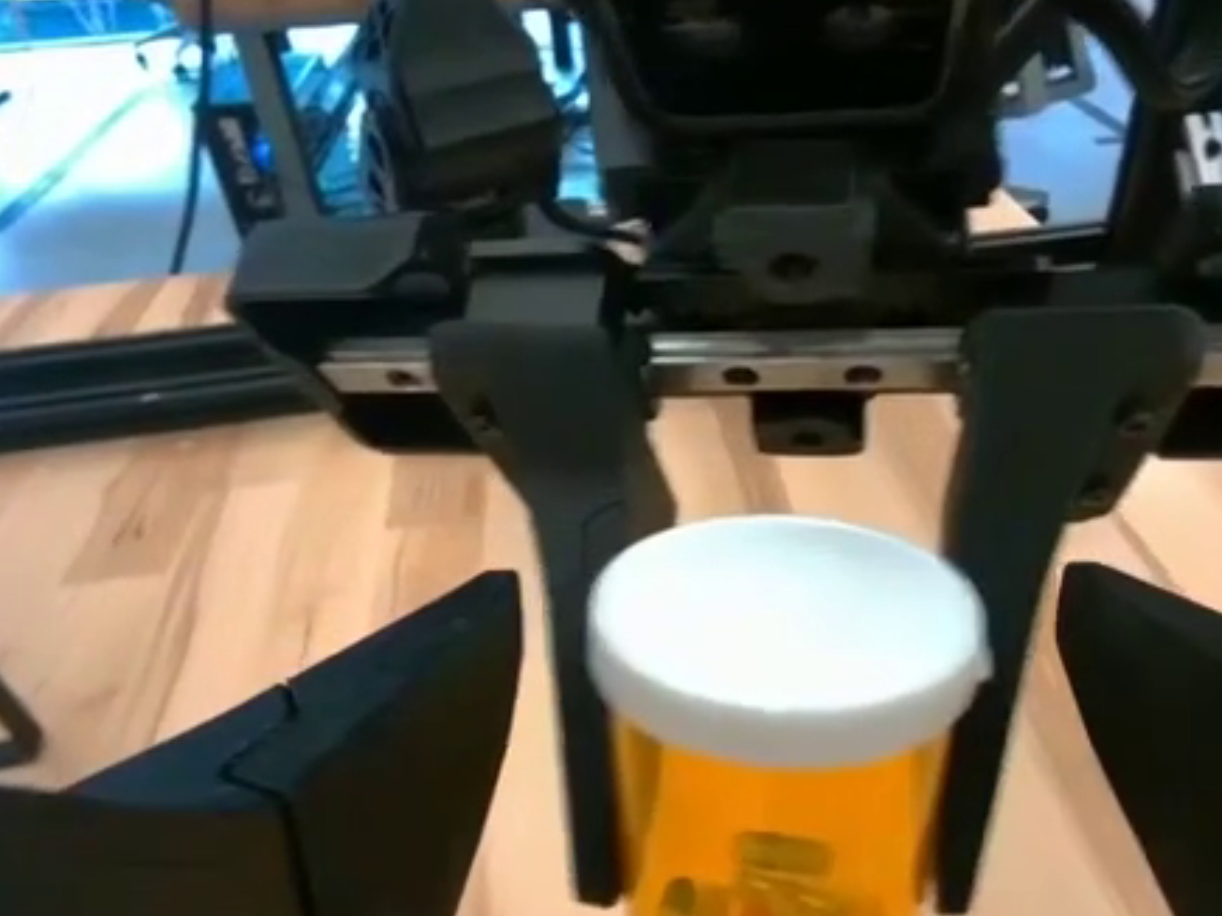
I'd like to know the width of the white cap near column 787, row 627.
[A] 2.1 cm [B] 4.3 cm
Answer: B
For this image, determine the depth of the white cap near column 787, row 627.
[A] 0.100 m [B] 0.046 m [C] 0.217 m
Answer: A
